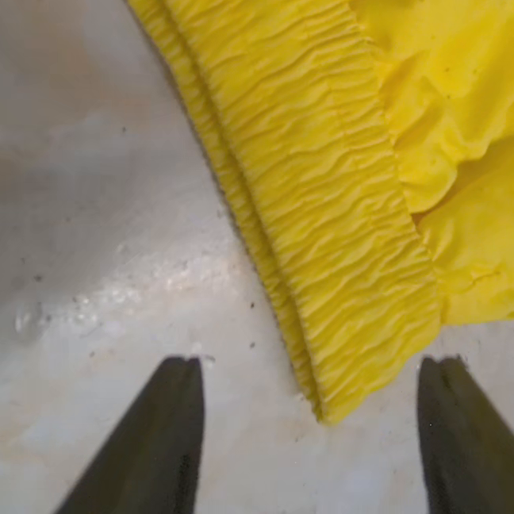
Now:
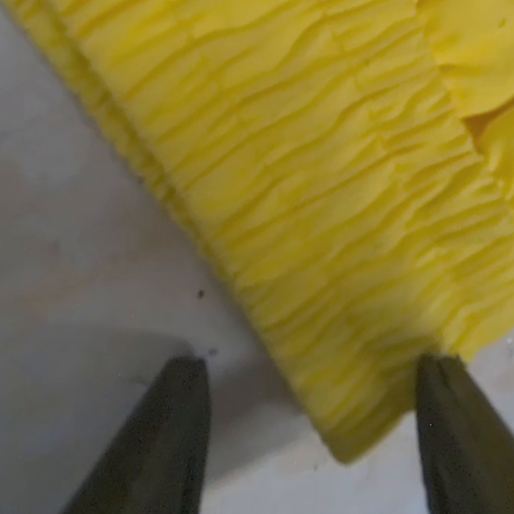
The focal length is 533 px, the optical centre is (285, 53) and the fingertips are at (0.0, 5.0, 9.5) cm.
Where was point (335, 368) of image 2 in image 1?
[338, 352]
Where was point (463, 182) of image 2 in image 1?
[410, 248]
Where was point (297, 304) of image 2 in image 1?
[324, 308]
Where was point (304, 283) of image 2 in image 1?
[329, 297]
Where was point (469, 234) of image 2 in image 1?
[412, 279]
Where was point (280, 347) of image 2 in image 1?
[311, 333]
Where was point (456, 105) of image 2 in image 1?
[408, 205]
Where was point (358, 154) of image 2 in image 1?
[359, 226]
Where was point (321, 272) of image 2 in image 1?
[339, 292]
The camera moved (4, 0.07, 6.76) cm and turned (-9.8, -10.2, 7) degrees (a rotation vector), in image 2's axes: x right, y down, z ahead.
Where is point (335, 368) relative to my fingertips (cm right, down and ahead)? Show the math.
Same point in image 1: (338, 352)
Lens distortion: small
Without the rotation = (338, 352) rotated by (9.8, 10.2, -7) degrees = (459, 237)
Parallax in y = 237 - 368 = -131 px
Pixels from centre = 237 - 53 = 184 px
Depth = (focal length * move down - pixels from centre * move ahead) / parallax = (533 * 0.07 - 184 * 6.76) / (-131) = (37.31 - 1243.84) / (-131) = -1206.53 / (-131) = 9.2 cm
Right of the camera ~ 0.9 cm
Down from the camera ~ 5.1 cm
Offset = (right, down, depth) - fingertips = (0.9, 5.1, 9.2) - (0.0, 5.0, 9.5) = (0.9, 0.1, -0.3) cm
Between the fingers? yes
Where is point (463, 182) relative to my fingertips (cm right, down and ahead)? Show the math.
Same point in image 1: (410, 248)
Lens distortion: small
Without the rotation = (410, 248) rotated by (9.8, 10.2, -7) degrees = (526, 136)
Parallax in x = 526 - 463 = 63 px
Pixels from centre = 526 - 285 = 241 px
Depth = (focal length * move right - pixels from centre * move ahead) / parallax = (533 * 4 - 241 * 6.76) / 63 = (2132 - 1629.16) / 63 = 502.84 / 63 = 8.0 cm
Right of the camera = (x - centre x) * depth / focal length = (463 - 285) * 8.0 / 533 = 2.7 cm
Down from the camera = (y - centre y) * depth / focal length = (182 - 53) * 8.0 / 533 = 1.9 cm
Offset = (right, down, depth) - fingertips = (2.7, 1.9, 8.0) - (0.0, 5.0, 9.5) = (2.7, -3.1, -1.5) cm
Between the fingers? no
